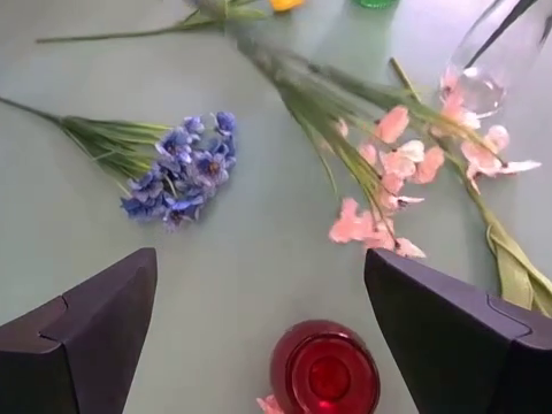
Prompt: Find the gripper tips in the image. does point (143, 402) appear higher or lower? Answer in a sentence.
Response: In the image, point (143, 402) appears lower than the gripper tips.

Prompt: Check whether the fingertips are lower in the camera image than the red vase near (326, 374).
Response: No.

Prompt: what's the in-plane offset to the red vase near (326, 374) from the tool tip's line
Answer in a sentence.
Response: You'd go 1.3 inches right and 3.4 inches down.

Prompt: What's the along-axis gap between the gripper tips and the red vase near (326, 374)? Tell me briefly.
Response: The red vase near (326, 374): 1.8 inches.

